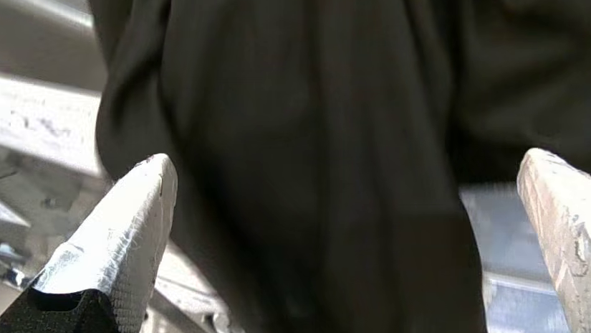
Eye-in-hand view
<question>What is the distance between the camera and point column 544, row 85?</question>
<answer>About 5.3 inches</answer>
<question>which is nearer, point column 468, row 128 or point column 85, row 29</question>
<answer>Point column 468, row 128</answer>
<question>Can you tell how far point column 18, row 271 is from the camera?</question>
<answer>About 37.4 inches</answer>
<question>In three-dimensional space, how far apart are point column 544, row 85 and point column 85, row 29?</question>
<answer>About 6.7 inches</answer>
